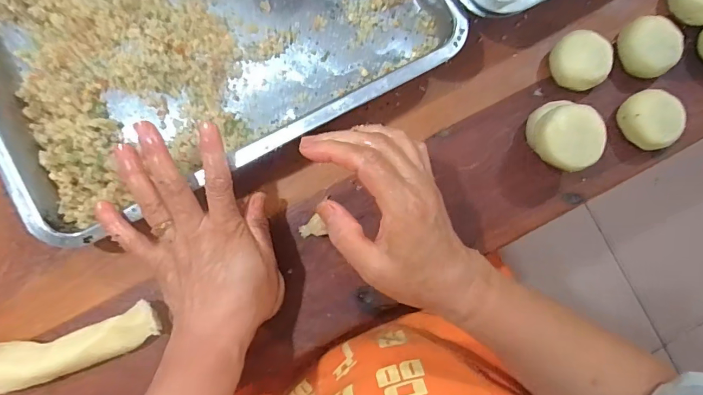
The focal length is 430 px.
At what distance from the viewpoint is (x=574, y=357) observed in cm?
29.2

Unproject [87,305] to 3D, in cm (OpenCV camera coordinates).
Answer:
(-22.3, 9.2, 40.2)

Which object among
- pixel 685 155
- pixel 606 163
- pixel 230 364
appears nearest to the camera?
pixel 230 364

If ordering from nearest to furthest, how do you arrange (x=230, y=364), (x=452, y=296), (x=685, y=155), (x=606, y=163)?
1. (x=452, y=296)
2. (x=230, y=364)
3. (x=606, y=163)
4. (x=685, y=155)

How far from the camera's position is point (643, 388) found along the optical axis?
0.981ft

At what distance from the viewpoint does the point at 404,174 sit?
0.280 m

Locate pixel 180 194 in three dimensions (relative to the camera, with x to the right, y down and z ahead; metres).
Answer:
(-0.129, -0.003, 0.349)

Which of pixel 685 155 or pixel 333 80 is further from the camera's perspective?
pixel 685 155

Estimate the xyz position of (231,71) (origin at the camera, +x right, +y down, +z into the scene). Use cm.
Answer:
(-10.7, -11.6, 40.9)

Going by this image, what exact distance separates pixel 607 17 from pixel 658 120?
11.6cm

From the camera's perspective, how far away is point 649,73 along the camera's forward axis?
14.34 inches

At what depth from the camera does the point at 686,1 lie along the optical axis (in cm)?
36.7

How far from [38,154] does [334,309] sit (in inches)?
10.98

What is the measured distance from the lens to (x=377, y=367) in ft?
1.254

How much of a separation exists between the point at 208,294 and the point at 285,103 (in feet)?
0.586

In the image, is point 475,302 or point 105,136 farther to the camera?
point 105,136

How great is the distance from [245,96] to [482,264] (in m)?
0.257

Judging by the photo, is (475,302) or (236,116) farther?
(236,116)

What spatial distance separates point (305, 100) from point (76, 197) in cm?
20.9

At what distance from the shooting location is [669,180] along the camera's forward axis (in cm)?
102.8

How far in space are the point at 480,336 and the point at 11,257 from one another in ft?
1.326

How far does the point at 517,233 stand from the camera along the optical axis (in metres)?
0.380

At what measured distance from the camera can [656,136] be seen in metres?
0.356
